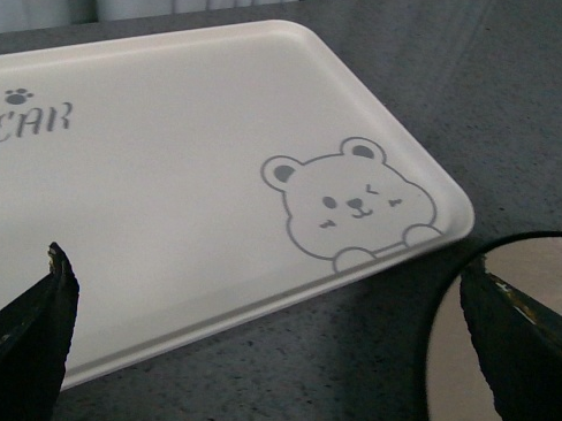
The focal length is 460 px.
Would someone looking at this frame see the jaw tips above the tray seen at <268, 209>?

no

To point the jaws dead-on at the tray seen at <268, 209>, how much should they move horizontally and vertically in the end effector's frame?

0.021 metres to the right and 0.096 metres down

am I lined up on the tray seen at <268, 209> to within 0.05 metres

no

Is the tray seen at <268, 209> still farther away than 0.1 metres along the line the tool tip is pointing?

yes

